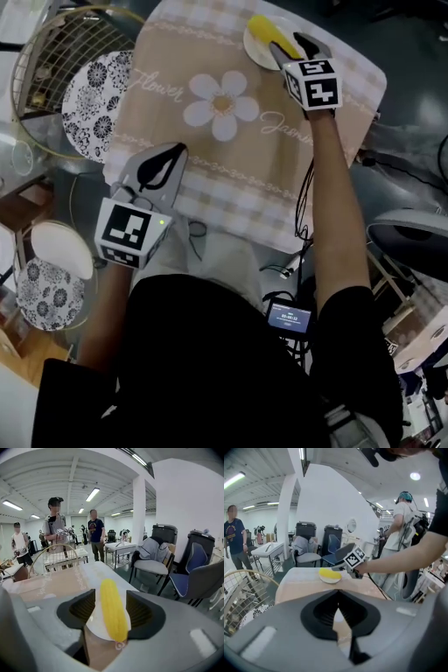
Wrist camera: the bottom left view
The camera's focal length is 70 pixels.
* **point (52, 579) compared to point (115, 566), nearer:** Point (52, 579)
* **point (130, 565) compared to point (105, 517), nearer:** Point (130, 565)
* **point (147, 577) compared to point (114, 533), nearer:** Point (147, 577)
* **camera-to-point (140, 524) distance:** 1.41 meters
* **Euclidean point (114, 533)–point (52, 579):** 4.12 meters
